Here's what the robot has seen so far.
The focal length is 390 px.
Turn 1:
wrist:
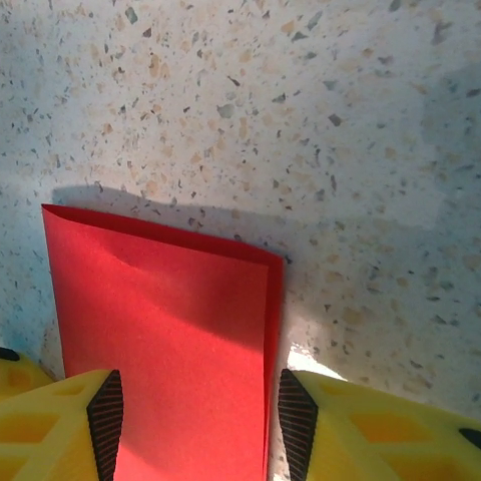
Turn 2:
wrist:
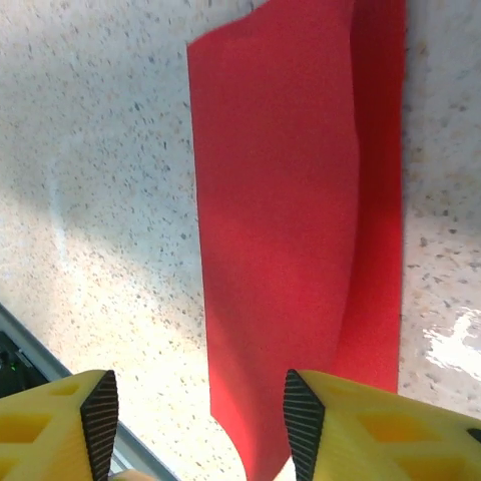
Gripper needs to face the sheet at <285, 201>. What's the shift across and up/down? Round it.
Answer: 3 centimeters right, 2 centimeters up
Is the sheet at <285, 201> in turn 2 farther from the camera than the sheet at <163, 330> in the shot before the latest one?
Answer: Yes
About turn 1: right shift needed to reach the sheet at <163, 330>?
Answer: No
